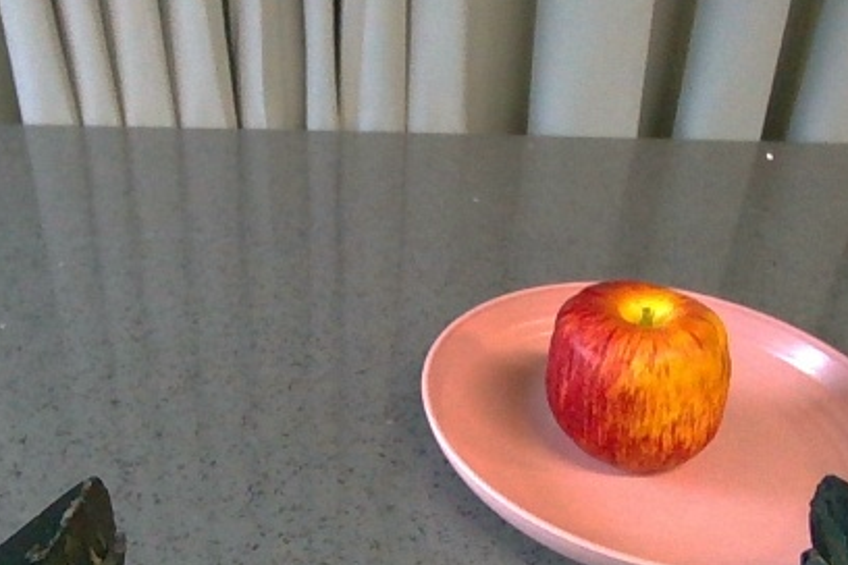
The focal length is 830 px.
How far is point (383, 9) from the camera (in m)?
0.67
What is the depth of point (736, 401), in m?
0.37
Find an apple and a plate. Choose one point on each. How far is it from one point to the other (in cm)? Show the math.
Apple: pixel (637, 377), depth ≈ 29.6 cm
Plate: pixel (772, 491), depth ≈ 32.4 cm
Offset in the image plane ≈ 7.8 cm
Depth offset = 32.4 - 29.6 = 2.8 cm
Distance = sqrt(offset in the image plane^2 + depth offset^2) = sqrt(7.8^2 + 2.8^2) = 8.3 cm
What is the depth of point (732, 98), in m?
0.71
